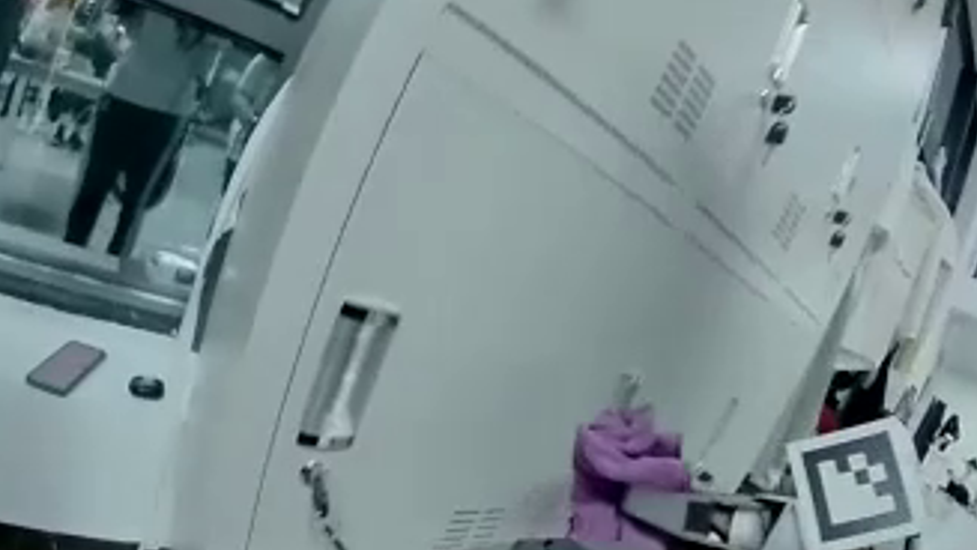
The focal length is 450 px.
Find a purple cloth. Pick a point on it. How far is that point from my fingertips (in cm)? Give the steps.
Where the fingertips would meet: at (571, 528), depth ≈ 11.0 cm
Purple cloth: at (622, 449), depth ≈ 30.7 cm
Ahead = object depth - fingertip depth = 30.7 - 11.0 = 19.7 cm
Right of the fingertips ≈ 5.0 cm
Down from the fingertips ≈ 3.7 cm
Total distance = √(ahead² + right² + down²) = √(19.7² + 5.0² + 3.7²) = 20.7 cm
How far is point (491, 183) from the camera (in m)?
0.29
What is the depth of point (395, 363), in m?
0.30
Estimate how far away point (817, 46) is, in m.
0.45
